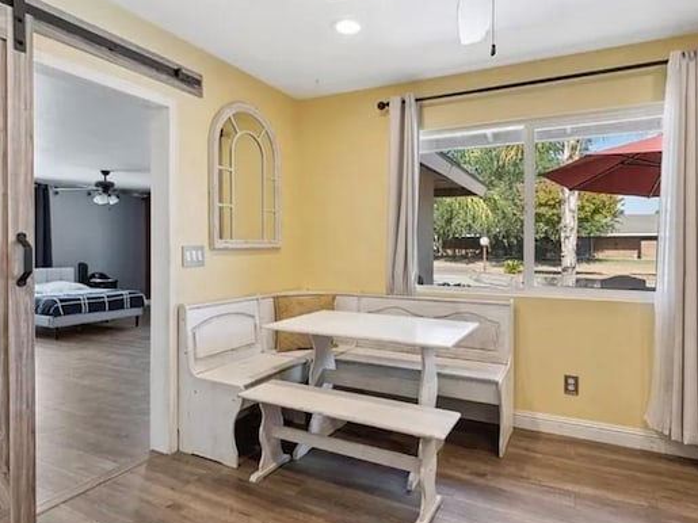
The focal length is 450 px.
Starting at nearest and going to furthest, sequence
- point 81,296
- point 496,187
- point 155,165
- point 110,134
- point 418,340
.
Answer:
1. point 418,340
2. point 155,165
3. point 496,187
4. point 110,134
5. point 81,296

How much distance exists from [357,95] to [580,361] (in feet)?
8.69

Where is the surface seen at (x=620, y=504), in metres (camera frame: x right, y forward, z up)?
(1.34, 2.24, -1.20)

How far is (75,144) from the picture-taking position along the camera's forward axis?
17.7ft

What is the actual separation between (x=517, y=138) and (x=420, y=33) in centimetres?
109

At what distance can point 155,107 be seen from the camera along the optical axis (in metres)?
2.76

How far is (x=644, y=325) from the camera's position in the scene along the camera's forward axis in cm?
284

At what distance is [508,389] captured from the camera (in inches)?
116

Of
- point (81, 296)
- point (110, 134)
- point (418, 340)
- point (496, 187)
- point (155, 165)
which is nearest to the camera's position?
point (418, 340)

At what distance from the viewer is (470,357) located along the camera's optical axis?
312 cm

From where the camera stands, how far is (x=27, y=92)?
1.99 metres

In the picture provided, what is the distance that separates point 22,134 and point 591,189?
330cm

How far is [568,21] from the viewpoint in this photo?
2536mm

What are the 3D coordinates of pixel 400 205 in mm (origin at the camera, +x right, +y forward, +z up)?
(396, 3420, 433)

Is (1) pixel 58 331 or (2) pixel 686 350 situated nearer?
(2) pixel 686 350

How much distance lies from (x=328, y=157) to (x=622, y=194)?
2274 mm

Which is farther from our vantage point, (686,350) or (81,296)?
(81,296)

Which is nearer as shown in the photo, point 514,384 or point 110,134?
point 514,384

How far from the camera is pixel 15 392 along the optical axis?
1.99 metres

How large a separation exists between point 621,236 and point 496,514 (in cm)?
198

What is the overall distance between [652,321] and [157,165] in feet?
10.7

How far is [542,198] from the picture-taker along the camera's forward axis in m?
3.21

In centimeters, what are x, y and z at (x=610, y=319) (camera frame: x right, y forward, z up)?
(171, 293, -37)
